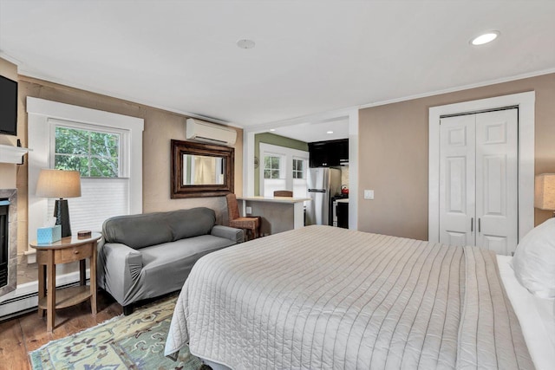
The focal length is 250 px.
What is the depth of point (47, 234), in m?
2.12
